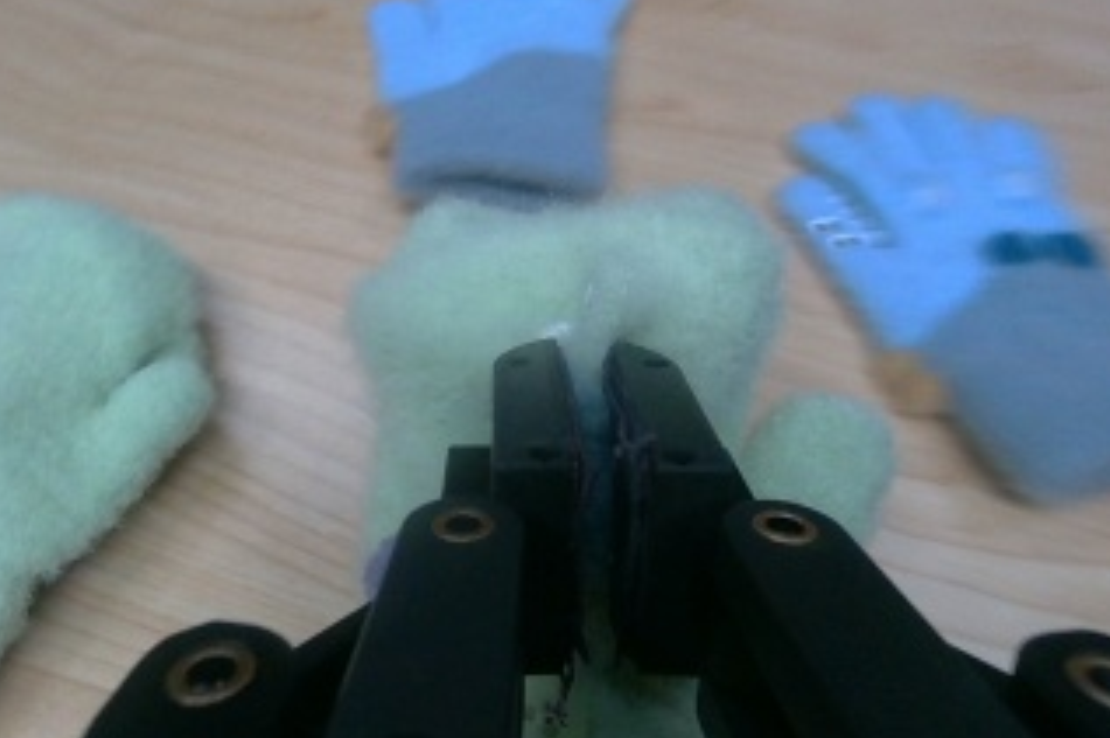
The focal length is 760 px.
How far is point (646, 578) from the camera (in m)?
0.076
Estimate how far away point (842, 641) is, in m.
0.056
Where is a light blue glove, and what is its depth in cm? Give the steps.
Pixel: (491, 47)
Edge pixels: (379, 80), (607, 80)
Apparent size = 607 - 379 = 228 px
Physical size: about 7.0 cm
Distance = focal length * physical size / apparent size = 760 * 7.0 / 228 = 23.3 cm
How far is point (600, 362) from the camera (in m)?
0.106
